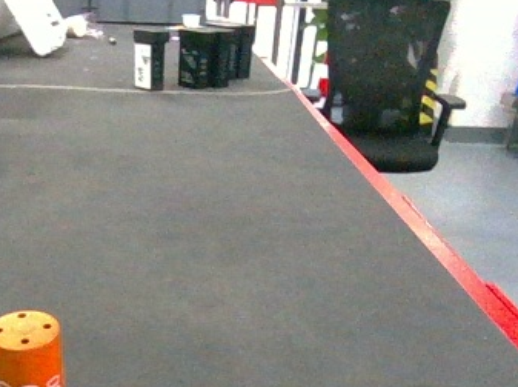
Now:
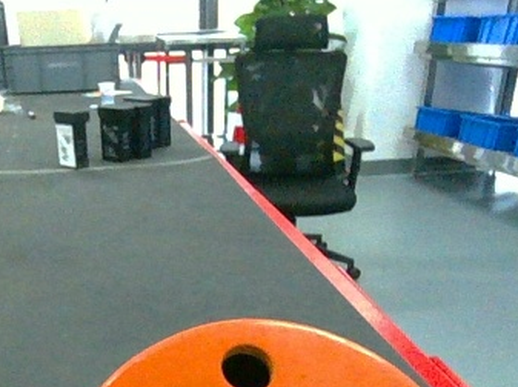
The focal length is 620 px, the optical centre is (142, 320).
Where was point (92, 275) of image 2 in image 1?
[154, 182]
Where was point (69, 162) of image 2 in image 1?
[144, 83]
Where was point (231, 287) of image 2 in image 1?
[291, 205]
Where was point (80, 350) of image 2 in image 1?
[134, 242]
